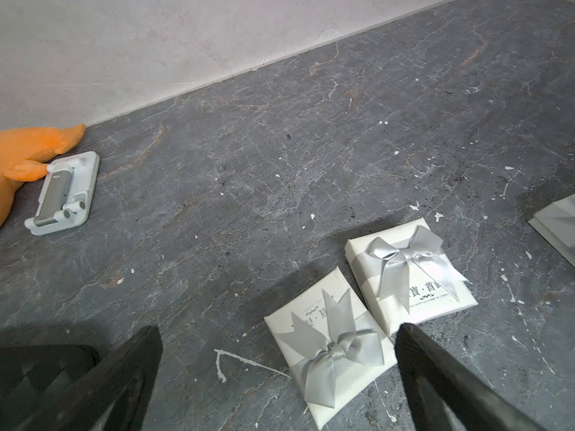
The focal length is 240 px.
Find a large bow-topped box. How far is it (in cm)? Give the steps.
Location: (337, 348)
Endpoints: (291, 374), (372, 318)
Size in the image = √((372 − 291)² + (374 − 318)²) = 98 px
True size ≈ 7.1 cm
Distance from the camera = focal length × true size / size in the image = 240 × 7.1 / 98 = 17.4 cm
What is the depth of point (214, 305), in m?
0.24
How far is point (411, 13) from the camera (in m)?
0.49
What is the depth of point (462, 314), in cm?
21.2
